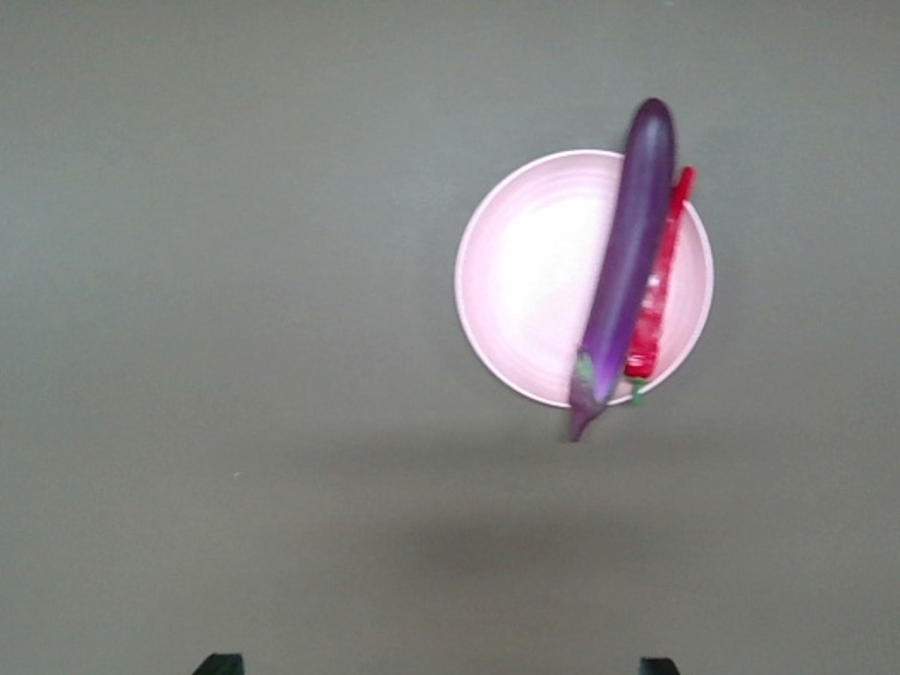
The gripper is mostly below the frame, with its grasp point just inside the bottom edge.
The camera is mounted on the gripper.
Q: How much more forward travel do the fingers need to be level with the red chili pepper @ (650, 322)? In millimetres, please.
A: 358 millimetres.
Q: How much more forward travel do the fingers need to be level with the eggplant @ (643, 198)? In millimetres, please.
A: 330 millimetres.
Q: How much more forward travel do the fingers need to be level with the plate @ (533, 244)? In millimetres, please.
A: 382 millimetres.
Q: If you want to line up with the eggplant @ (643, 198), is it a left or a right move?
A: Right.
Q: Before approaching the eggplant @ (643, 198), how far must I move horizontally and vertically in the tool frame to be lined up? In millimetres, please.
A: Right 122 millimetres, up 193 millimetres.
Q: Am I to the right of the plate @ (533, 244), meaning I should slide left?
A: No.
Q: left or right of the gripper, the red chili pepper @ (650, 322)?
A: Right.
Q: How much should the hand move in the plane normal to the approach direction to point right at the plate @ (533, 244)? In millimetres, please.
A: Right 47 millimetres, up 169 millimetres.
